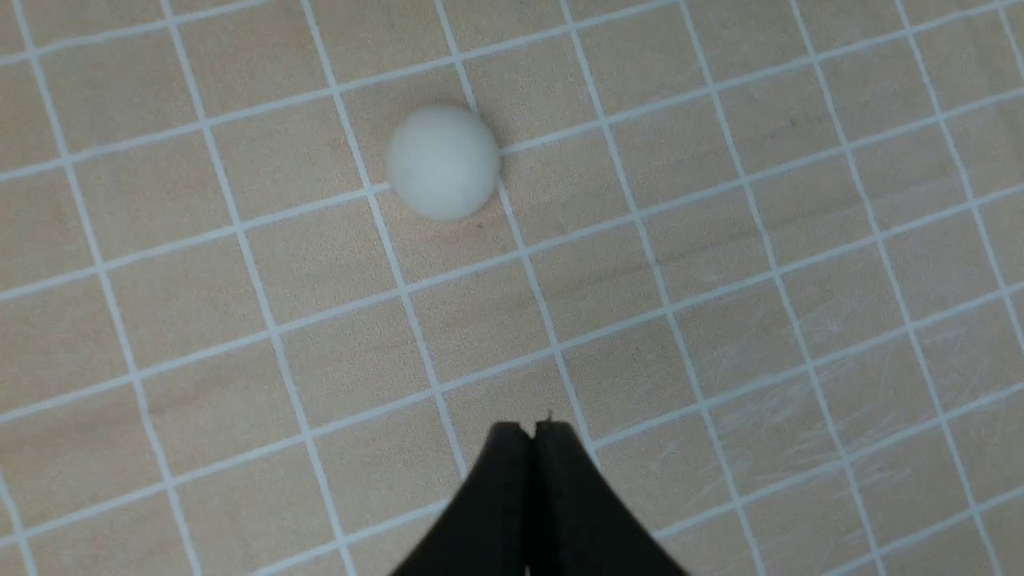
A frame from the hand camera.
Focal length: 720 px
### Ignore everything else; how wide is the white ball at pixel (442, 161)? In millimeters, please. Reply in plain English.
Side to side, the width of the white ball at pixel (442, 161) is about 39 mm.

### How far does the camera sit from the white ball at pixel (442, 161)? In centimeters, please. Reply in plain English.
The camera sees the white ball at pixel (442, 161) at a depth of 24.0 cm.

